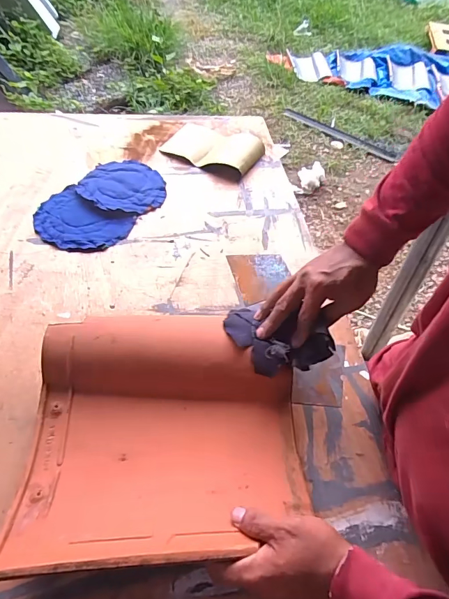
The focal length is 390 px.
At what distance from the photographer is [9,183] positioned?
73.1 cm

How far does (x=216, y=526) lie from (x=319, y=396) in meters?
0.22

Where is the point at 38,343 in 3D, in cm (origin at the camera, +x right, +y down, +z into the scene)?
(-26.7, 6.2, 55.1)

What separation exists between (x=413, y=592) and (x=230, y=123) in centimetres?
90.9

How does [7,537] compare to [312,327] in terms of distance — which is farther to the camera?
[312,327]

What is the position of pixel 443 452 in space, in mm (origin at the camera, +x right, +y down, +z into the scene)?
(176, 122, 316)

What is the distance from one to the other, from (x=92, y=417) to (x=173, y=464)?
0.12 m

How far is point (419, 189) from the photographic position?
0.43 meters

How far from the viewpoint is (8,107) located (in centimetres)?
212.1

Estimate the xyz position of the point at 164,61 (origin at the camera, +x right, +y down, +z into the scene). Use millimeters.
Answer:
(-382, -1515, 2468)

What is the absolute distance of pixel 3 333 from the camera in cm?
55.6

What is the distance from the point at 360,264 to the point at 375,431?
226 millimetres

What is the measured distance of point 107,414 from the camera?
48.0 cm

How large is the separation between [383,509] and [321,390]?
0.511 feet

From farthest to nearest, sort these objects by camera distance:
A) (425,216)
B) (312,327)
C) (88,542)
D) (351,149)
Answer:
1. (351,149)
2. (312,327)
3. (425,216)
4. (88,542)

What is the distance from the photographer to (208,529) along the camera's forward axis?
39.0 centimetres

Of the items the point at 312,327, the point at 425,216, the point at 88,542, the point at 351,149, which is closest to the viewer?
the point at 88,542

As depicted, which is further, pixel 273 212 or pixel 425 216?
pixel 273 212

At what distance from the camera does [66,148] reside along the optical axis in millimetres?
811

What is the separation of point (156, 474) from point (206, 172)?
0.60m

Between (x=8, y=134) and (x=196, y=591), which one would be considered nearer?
(x=196, y=591)

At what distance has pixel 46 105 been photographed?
2.21 metres

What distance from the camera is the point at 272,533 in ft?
1.19
